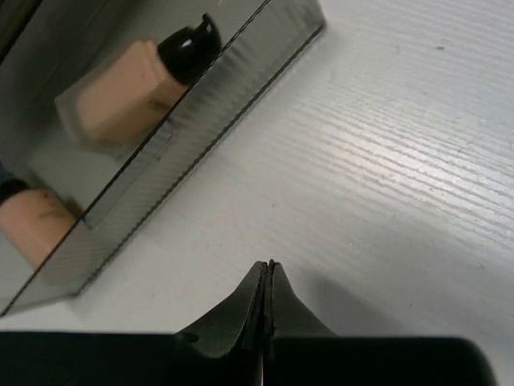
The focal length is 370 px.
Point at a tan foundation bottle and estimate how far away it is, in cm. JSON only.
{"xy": [118, 103], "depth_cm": 19.2}
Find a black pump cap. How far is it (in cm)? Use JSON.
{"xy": [187, 52], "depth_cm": 18.7}
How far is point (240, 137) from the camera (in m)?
0.212
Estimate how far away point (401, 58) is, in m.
0.182
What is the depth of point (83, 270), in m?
0.232
